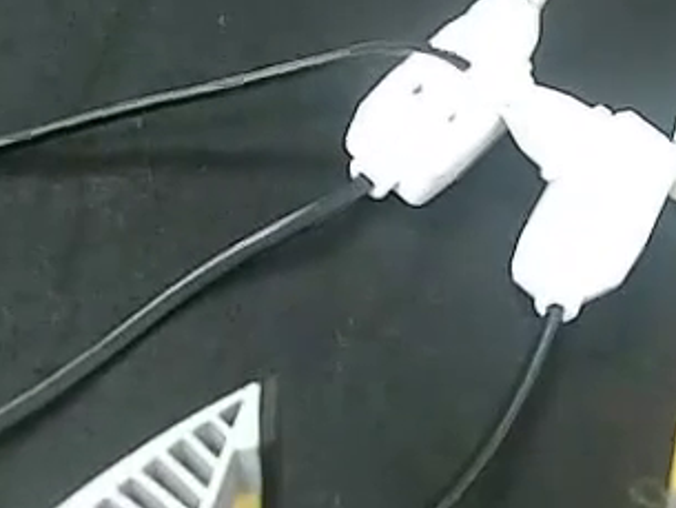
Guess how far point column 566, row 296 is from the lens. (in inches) 9.5 inches
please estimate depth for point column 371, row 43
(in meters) 0.262 meters
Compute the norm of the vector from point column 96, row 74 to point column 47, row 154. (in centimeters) 2.7 centimeters
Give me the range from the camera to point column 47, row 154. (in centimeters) 24.8 centimeters
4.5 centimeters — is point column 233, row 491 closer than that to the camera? no
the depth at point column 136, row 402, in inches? 8.8 inches
